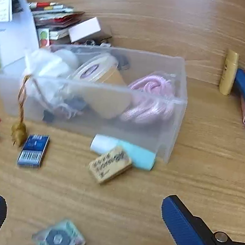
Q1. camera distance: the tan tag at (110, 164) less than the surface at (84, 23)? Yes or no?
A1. yes

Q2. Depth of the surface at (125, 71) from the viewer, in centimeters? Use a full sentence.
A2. The distance between the lens and the surface at (125, 71) is 32.7 centimetres.

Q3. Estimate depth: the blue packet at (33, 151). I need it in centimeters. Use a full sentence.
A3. From the viewpoint of this photo, the blue packet at (33, 151) is 19.2 centimetres away.

